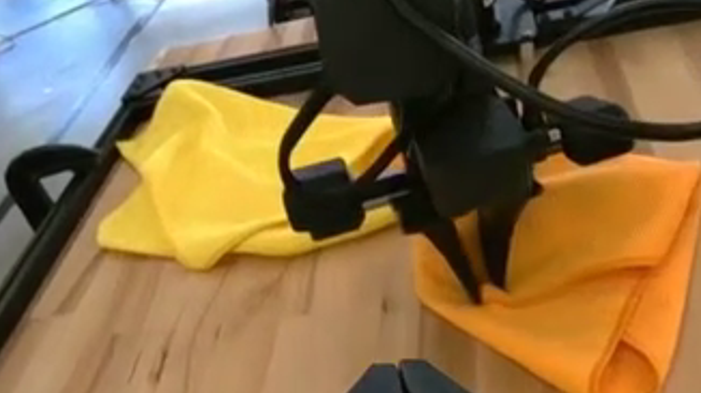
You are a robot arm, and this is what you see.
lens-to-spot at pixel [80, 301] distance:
53.9 cm
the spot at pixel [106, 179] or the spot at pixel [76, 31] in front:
the spot at pixel [106, 179]
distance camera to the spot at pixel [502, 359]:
39.7 cm
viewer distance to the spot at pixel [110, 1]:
412.7 cm
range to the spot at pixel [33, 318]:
53.6 cm
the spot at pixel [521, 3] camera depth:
70.2 cm
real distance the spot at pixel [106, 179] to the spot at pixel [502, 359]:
45.1 cm
